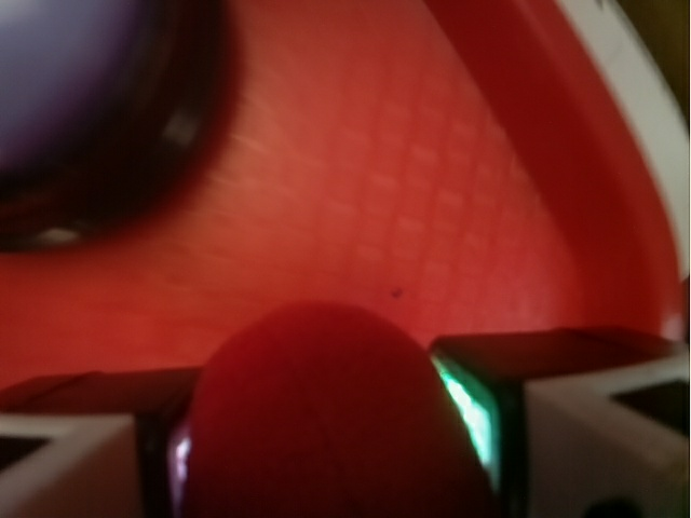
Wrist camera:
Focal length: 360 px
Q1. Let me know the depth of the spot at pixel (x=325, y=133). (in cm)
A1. 9.7cm

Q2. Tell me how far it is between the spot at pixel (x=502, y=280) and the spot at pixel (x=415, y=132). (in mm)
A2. 55mm

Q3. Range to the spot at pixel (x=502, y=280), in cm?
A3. 11.5cm

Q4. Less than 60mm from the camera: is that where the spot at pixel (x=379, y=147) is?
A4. nope

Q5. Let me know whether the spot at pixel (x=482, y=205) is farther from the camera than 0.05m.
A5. yep

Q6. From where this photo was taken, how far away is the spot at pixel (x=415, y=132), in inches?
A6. 4.1in

